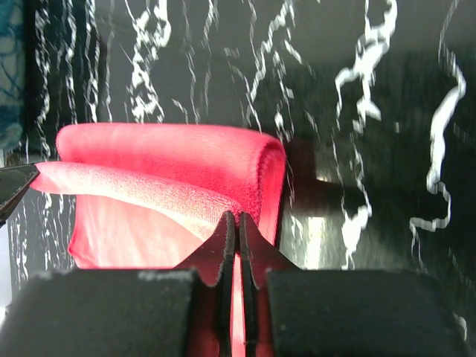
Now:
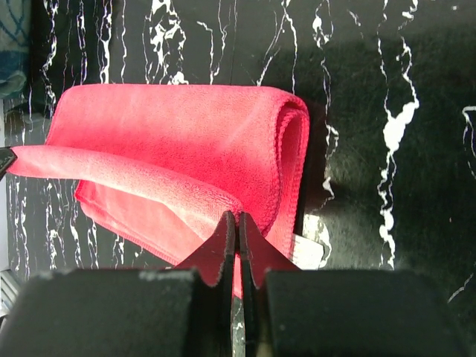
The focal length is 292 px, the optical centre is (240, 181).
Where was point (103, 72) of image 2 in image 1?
hidden
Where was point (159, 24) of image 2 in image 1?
[139, 96]
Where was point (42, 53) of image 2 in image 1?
[36, 105]
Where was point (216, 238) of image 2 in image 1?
on the gripper
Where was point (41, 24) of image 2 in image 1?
[34, 78]
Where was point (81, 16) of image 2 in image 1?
[70, 78]
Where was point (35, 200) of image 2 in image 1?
[34, 244]
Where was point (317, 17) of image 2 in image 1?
[278, 114]
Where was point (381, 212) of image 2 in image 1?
hidden
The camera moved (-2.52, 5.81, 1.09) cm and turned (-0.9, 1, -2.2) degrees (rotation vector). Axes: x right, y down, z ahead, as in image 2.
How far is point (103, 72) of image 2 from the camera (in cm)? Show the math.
Same point in image 1: hidden, so can't triangulate
Estimated depth ≈ 34.6 cm
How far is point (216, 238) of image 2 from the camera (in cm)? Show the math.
Same point in image 1: it moves with the camera, so can't triangulate
Estimated depth ≈ 10.5 cm
